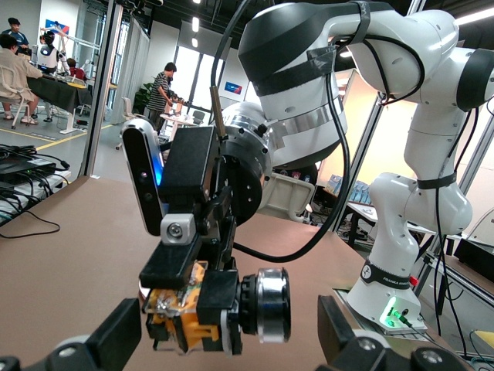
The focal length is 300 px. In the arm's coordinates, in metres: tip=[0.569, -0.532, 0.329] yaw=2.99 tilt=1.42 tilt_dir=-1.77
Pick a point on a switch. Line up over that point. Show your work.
Switch: pixel (186, 318)
Where the gripper would land: (230, 302)
Gap right in the image ≈ -0.021 m
Gap up in the image ≈ -0.007 m
Image right, in the arm's axes = (cos(yaw), sin(yaw)) = (cos(2.99), sin(2.99)) = (-0.989, 0.151)
Image up, in the arm's axes = (-sin(yaw), cos(yaw)) = (-0.151, -0.989)
Move = gap right × image right + gap up × image up = -0.021 × (-0.989, 0.151) + (-0.007) × (-0.151, -0.989) = (0.022, 0.004) m
Goal = tip + move = (0.569, -0.532) + (0.022, 0.004) = (0.591, -0.528) m
Length of the move = √(0.022² + 0.004²) = 0.022 m
Lined up before the move (within 0.02 m)? 0.022 ≥ 0.02, so no
